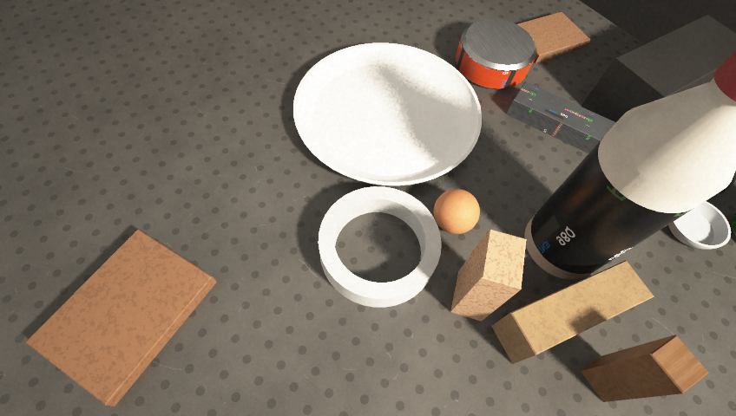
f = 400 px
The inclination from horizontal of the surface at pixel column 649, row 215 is 90 deg.
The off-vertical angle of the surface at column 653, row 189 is 0 deg.
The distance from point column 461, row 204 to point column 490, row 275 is 9 cm.
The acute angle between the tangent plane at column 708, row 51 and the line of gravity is 90 deg.
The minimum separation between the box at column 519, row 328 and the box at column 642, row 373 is 2 cm.
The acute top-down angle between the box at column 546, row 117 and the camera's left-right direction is 33 deg.
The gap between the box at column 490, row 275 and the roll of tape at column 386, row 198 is 2 cm.
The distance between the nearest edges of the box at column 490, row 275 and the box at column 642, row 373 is 8 cm.
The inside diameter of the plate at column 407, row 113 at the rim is 19 cm.
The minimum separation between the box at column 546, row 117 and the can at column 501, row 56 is 1 cm.
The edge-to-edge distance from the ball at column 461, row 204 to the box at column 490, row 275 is 3 cm.
